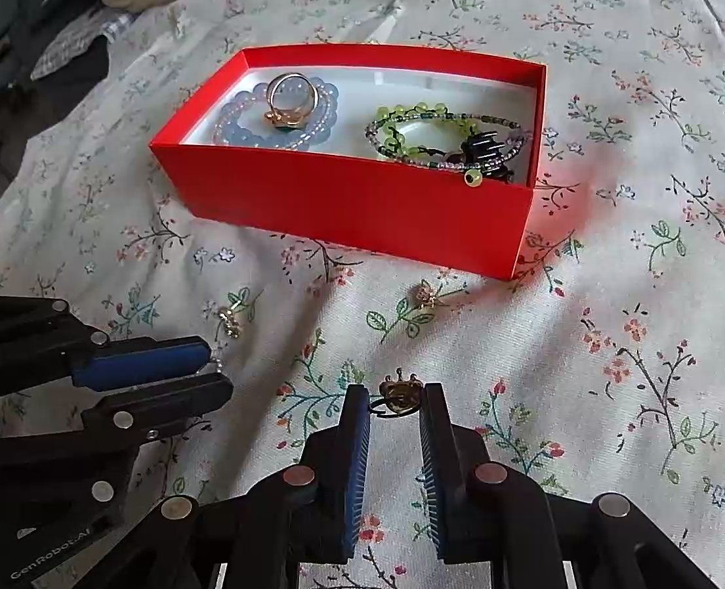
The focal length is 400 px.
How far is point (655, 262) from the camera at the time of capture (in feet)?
0.49

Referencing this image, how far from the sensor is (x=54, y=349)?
12.1 cm

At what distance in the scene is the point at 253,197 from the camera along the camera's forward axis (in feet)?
0.60

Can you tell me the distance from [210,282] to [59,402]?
0.12 meters

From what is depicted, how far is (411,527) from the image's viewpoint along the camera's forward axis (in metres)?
0.13

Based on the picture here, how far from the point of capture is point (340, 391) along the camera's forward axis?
0.16 m

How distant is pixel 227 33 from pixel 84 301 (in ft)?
1.02

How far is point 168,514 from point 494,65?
214 mm

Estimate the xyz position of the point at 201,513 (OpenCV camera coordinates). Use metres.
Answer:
(-0.034, 0.044, 0.069)

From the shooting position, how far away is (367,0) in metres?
0.32

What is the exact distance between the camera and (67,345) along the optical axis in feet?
0.41

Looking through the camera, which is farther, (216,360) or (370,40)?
(370,40)

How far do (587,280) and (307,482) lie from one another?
0.463 ft

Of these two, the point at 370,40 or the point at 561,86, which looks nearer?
the point at 561,86

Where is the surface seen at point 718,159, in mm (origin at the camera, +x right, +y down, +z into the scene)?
(225, -87, 171)

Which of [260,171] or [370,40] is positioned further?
[370,40]

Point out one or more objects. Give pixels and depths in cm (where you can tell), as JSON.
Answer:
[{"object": "small gold ring", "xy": [401, 392]}, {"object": "floral bedspread", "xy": [703, 310], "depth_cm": 13.4}]

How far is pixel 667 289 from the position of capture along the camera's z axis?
143 mm
